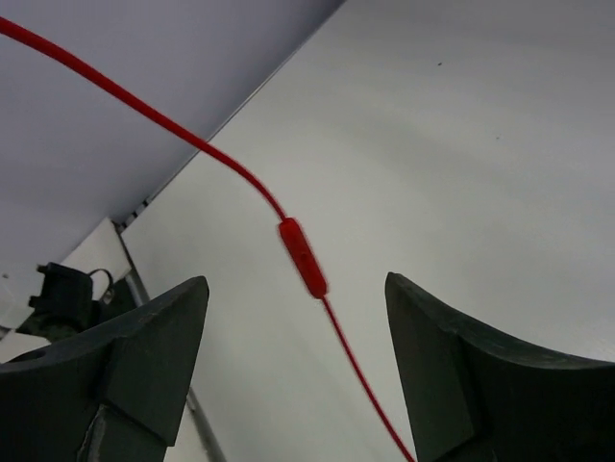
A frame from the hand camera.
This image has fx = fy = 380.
Question: how much deeper in the frame is the surface at (x=453, y=28) than the surface at (x=589, y=244)
Answer: Approx. 21.6 centimetres

Question: Estimate depth: the surface at (x=234, y=193).
Answer: Approx. 59.9 centimetres

Question: Judging by depth only, is the surface at (x=222, y=170) nearer to the viewer than the surface at (x=404, y=202)? Return a boolean.
Answer: False

Question: distance camera the surface at (x=149, y=336)
Answer: Approx. 9.6 centimetres

Question: Could you estimate how far the surface at (x=441, y=15) is from the camera?
Answer: Approx. 56.8 centimetres

Question: Can you measure the surface at (x=441, y=15) to the surface at (x=222, y=170)?
Answer: Approx. 42.0 centimetres

